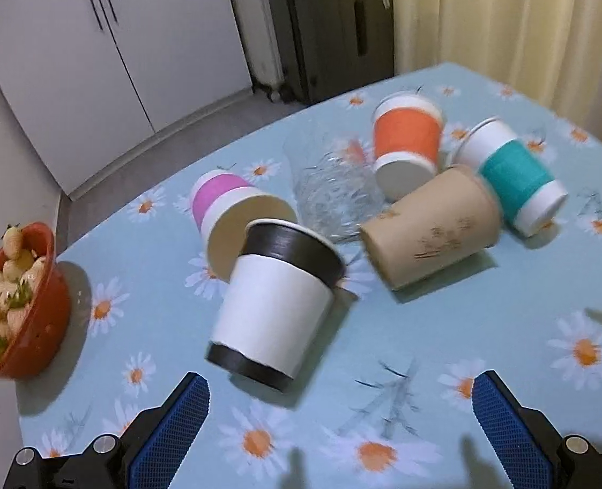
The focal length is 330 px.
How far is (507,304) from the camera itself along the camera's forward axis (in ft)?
0.689

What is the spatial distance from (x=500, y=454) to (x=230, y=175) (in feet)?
0.886

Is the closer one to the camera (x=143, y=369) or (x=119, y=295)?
(x=143, y=369)

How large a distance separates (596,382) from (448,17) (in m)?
1.155

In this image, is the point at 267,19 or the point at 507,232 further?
the point at 267,19

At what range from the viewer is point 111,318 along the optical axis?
275 mm

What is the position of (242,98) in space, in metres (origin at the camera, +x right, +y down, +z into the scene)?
(-0.306, -0.724, 1.520)

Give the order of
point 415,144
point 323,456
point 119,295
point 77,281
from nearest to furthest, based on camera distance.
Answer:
point 323,456 < point 415,144 < point 119,295 < point 77,281

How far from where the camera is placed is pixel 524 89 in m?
0.778

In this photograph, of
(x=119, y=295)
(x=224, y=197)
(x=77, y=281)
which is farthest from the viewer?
(x=77, y=281)

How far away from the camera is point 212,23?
117.8cm

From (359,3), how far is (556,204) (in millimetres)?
1079

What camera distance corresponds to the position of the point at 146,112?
1292 mm

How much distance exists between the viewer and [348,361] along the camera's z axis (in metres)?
0.211

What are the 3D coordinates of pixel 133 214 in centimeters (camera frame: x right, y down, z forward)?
(-20.5, -4.1, 36.6)

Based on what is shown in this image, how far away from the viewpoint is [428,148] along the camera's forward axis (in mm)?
261

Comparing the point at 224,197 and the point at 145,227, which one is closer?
the point at 224,197

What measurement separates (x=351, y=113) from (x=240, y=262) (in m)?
0.296

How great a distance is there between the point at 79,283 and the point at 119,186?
1.142 m

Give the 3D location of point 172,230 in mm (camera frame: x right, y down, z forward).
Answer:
(-135, -17, 330)

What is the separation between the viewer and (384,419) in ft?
0.592

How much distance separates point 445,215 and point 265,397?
17.1 cm

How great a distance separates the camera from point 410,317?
221mm
